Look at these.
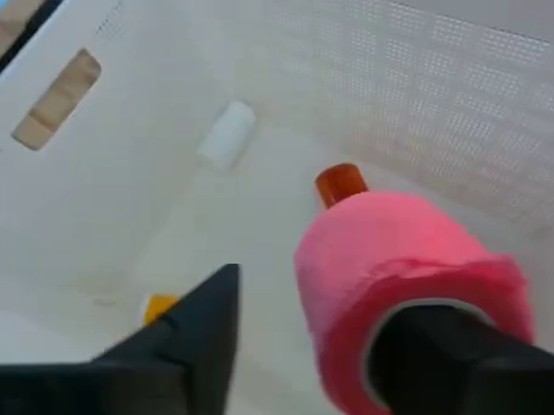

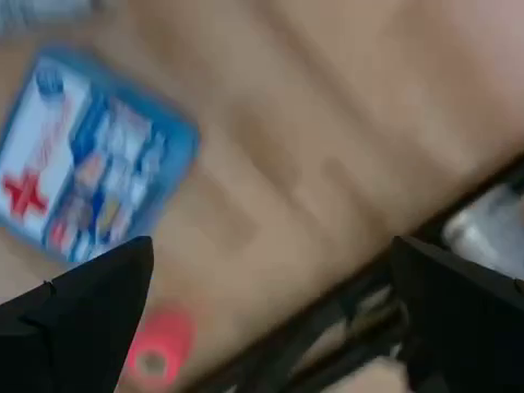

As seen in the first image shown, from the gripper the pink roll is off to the right.
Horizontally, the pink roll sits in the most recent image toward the left.
